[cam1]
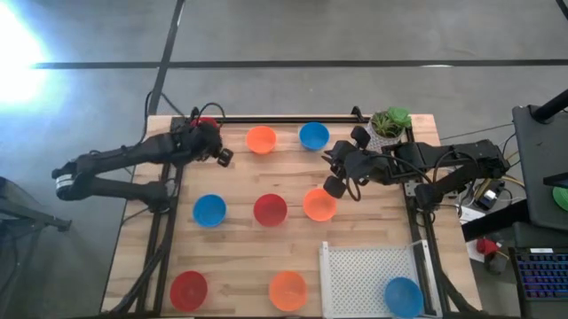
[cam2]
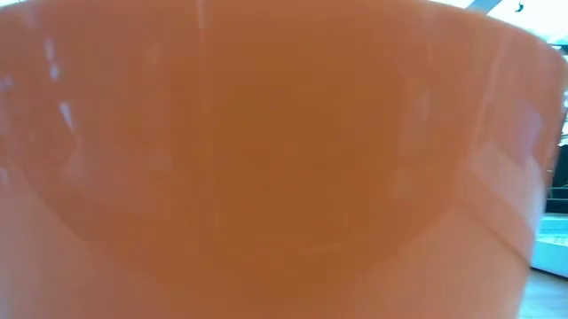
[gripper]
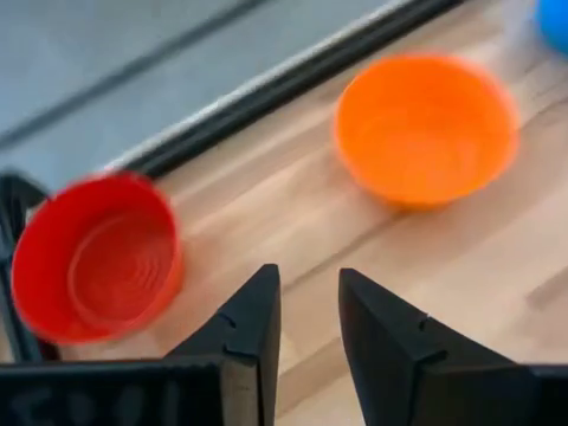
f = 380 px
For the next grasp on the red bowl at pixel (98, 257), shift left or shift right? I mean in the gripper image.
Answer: Left
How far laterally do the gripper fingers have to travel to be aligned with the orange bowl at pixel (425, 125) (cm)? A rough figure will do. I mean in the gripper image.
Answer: Right 11cm
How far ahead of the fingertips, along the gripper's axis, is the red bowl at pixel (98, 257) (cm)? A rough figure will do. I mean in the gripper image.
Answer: 18cm
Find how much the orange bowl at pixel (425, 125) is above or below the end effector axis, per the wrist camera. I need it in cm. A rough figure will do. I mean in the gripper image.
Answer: Up 2cm
